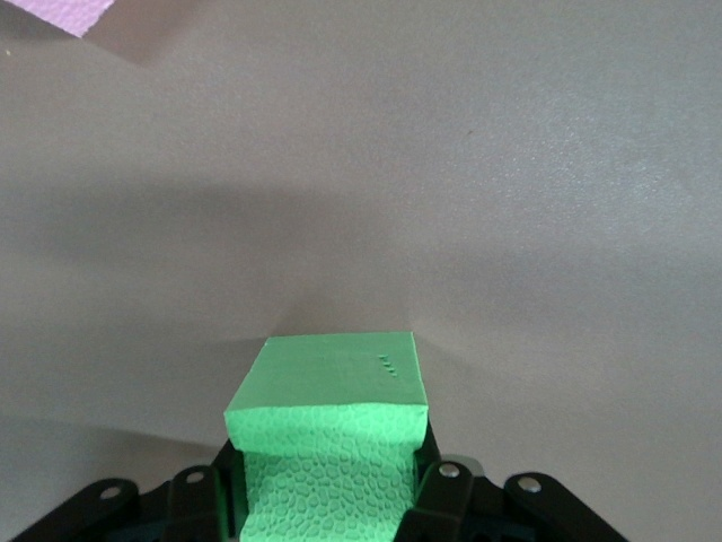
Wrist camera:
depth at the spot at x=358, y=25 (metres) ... 0.16
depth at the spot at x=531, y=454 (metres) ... 0.19
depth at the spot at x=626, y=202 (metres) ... 0.17
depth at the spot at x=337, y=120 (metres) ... 0.17
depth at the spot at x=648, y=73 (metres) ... 0.16
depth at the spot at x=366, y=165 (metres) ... 0.17
